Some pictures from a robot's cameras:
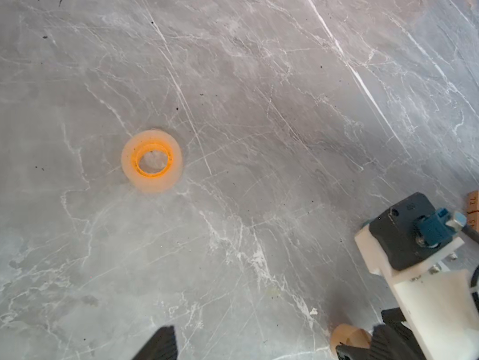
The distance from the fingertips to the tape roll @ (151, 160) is 23.4 cm.
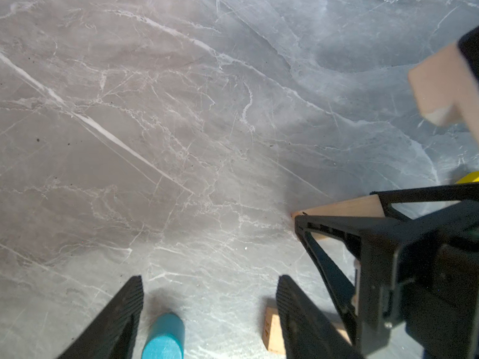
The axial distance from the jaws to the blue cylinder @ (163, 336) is 1.9 cm.
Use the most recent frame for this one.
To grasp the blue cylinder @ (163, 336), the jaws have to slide left.
